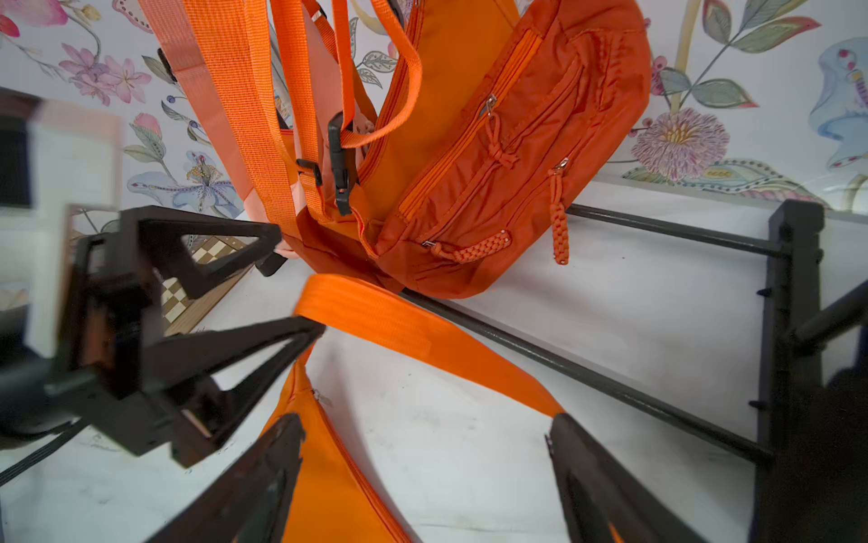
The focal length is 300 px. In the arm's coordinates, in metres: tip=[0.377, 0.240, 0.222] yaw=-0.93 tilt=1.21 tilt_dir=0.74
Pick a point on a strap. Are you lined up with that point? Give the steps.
Strap: at (339, 300)
Going straight down, the gripper lands at: (489, 506)
Gap right in the picture ~ -0.053 m
Gap up in the picture ~ 0.068 m
Picture right, in the arm's axes = (cos(yaw), sin(yaw)) = (cos(-0.93), sin(-0.93)) = (0.598, -0.802)
Picture up, in the arm's axes = (-sin(yaw), cos(yaw)) = (0.802, 0.598)
Move = gap right * picture right + gap up * picture up = -0.053 * (0.598, -0.802) + 0.068 * (0.802, 0.598) = (0.023, 0.083) m
Target = tip + move = (0.377, 0.240) + (0.023, 0.083) = (0.400, 0.323) m
Length of the move = sqrt(0.023**2 + 0.083**2) = 0.086 m
Lined up (within 0.02 m)? 0.086 >= 0.02, so no
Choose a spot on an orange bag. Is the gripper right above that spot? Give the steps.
Orange bag: at (414, 198)
Going straight down, the gripper lands at: (489, 506)
Gap right in the picture ~ -0.030 m
Gap up in the picture ~ 0.207 m
Picture right, in the arm's axes = (cos(yaw), sin(yaw)) = (cos(-0.93), sin(-0.93)) = (0.598, -0.802)
Picture up, in the arm's axes = (-sin(yaw), cos(yaw)) = (0.802, 0.598)
Move = gap right * picture right + gap up * picture up = -0.030 * (0.598, -0.802) + 0.207 * (0.802, 0.598) = (0.148, 0.148) m
Target = tip + move = (0.377, 0.240) + (0.148, 0.148) = (0.525, 0.388) m
Length of the move = sqrt(0.148**2 + 0.148**2) = 0.209 m
Lined up (within 0.02 m)? 0.209 >= 0.02, so no
